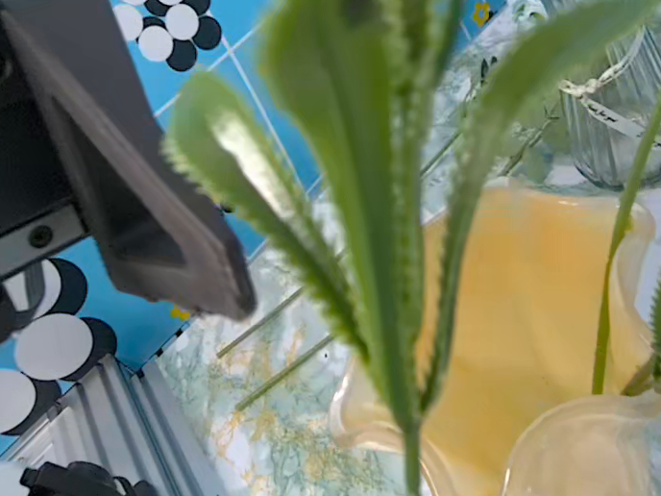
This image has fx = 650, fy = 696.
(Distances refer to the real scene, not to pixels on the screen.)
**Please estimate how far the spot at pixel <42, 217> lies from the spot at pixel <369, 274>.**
112 millimetres.

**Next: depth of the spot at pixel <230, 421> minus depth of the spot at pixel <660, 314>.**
449 millimetres.

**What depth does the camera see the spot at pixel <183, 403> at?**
657 millimetres.

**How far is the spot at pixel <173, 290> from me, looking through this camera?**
143 millimetres.

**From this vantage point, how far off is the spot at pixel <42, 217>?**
160 millimetres.

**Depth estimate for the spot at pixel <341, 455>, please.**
526 millimetres.

